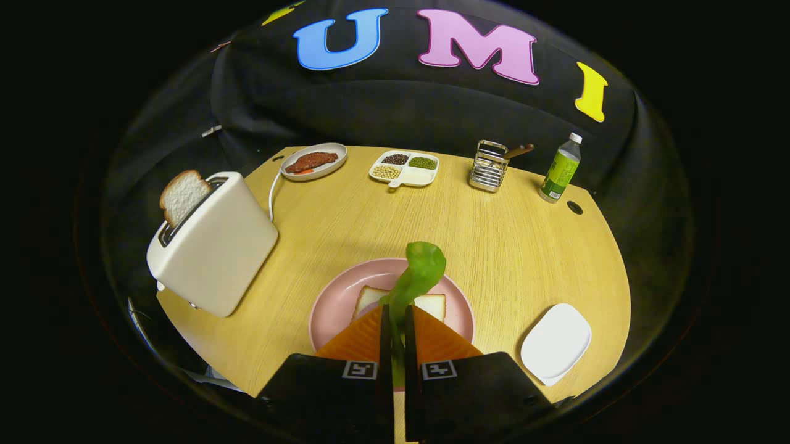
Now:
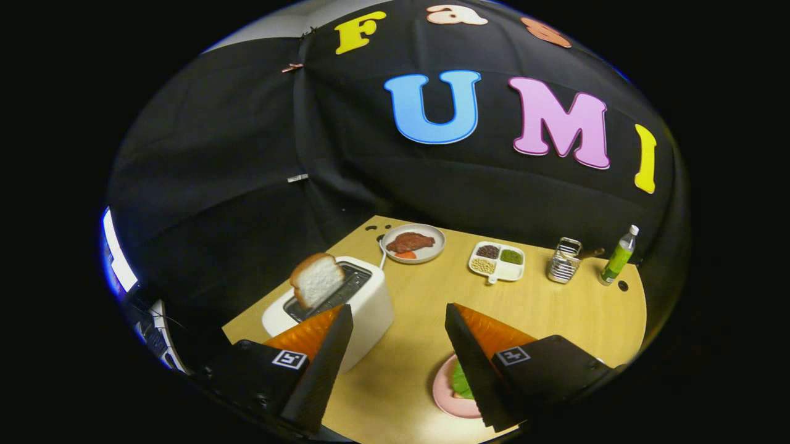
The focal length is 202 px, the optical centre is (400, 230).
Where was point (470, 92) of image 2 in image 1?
[375, 23]
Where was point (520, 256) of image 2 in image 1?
[434, 162]
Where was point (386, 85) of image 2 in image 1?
[295, 34]
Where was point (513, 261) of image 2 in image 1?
[424, 166]
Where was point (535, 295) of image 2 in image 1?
[452, 203]
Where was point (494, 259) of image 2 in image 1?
[400, 165]
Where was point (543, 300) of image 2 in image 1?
[464, 209]
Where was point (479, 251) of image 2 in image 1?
[384, 160]
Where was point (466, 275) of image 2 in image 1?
[365, 184]
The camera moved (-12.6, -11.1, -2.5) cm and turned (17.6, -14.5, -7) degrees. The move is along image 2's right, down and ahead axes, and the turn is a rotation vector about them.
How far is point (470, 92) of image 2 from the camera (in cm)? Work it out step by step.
Match in image 1: (375, 23)
Lens distortion: too large to triangulate
Depth by eye ≈ 45.3 cm
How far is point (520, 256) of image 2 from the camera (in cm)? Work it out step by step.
Match in image 1: (434, 162)
Lens distortion: too large to triangulate
Depth by eye ≈ 51.4 cm
